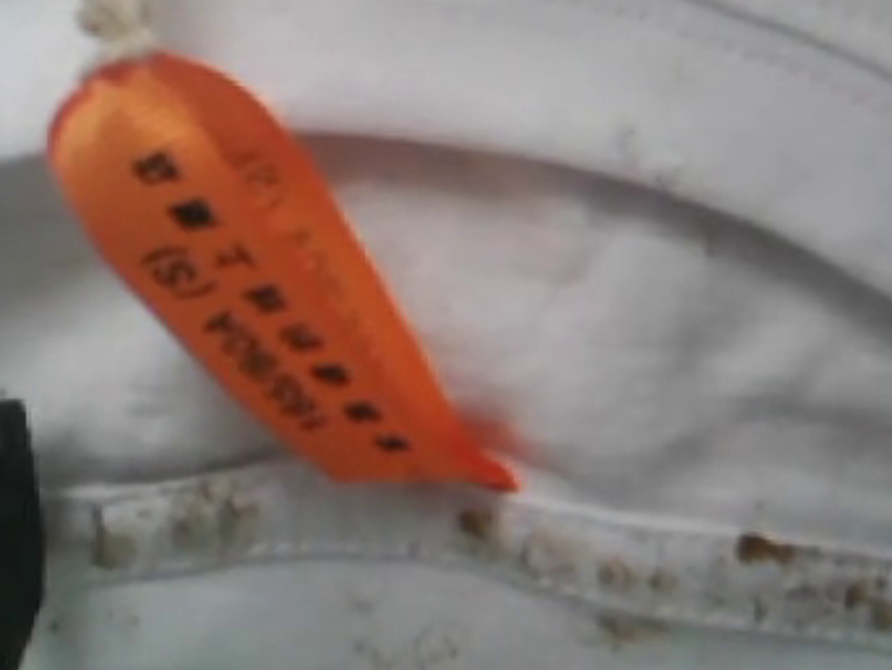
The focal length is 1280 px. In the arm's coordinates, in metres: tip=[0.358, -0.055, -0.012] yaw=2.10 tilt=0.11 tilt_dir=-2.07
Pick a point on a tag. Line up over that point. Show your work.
Tag: at (269, 293)
Where the gripper would land: (556, 478)
Gap right in the image ≈ -0.022 m
Gap up in the image ≈ 0.024 m
Image right, in the arm's axes = (cos(yaw), sin(yaw)) = (cos(2.10), sin(2.10)) = (-0.505, 0.863)
Image up, in the arm's axes = (-sin(yaw), cos(yaw)) = (-0.863, -0.505)
Move = gap right * image right + gap up * image up = -0.022 * (-0.505, 0.863) + 0.024 * (-0.863, -0.505) = (-0.010, -0.031) m
Goal = tip + move = (0.358, -0.055) + (-0.010, -0.031) = (0.348, -0.086) m
Length of the move = sqrt((-0.010)^2 + (-0.031)^2) = 0.033 m
Lined up before the move (within 0.02 m)? 0.033 >= 0.02, so no
